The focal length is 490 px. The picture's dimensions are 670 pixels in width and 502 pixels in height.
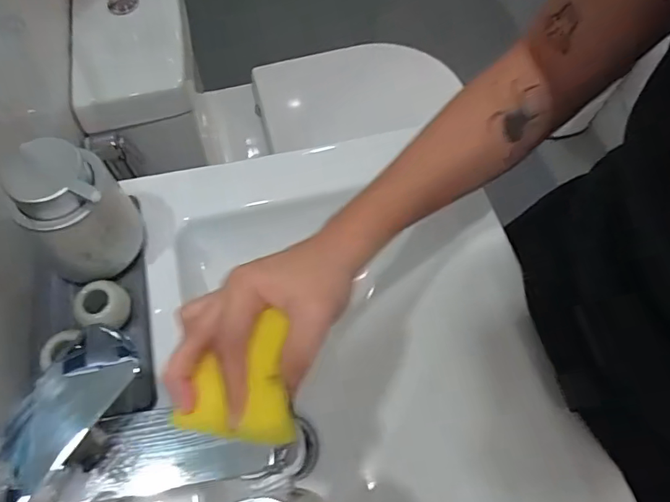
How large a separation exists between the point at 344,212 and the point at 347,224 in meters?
0.015

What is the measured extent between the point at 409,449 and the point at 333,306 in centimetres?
22.9

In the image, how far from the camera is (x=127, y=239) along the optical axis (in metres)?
0.428

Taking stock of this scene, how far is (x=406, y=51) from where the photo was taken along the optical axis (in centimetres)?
120.4

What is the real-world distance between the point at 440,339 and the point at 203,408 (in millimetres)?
264

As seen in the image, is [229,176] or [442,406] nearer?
[442,406]

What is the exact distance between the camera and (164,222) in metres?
0.469

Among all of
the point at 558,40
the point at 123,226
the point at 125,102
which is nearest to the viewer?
the point at 558,40

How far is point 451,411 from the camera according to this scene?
45.5cm

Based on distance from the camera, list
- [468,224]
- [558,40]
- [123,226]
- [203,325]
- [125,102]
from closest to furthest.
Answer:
[203,325], [558,40], [123,226], [468,224], [125,102]

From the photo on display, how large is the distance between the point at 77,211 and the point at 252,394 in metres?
0.196

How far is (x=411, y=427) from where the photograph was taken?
456mm

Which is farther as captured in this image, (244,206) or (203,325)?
(244,206)

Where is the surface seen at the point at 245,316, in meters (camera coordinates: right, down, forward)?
(-0.051, 0.037, 0.274)

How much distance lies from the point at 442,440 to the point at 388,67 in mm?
1003

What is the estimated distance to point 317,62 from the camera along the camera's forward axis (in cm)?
117.7

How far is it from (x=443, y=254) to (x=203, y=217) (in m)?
0.236

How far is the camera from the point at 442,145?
0.359m

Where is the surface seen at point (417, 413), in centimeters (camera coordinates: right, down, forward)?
(7.1, 14.4, 45.8)

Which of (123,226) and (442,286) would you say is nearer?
(123,226)

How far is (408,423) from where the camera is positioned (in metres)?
0.457

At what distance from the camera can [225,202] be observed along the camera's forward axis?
49.2 cm

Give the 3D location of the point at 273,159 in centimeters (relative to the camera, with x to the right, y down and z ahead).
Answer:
(-6.6, -9.7, 51.5)
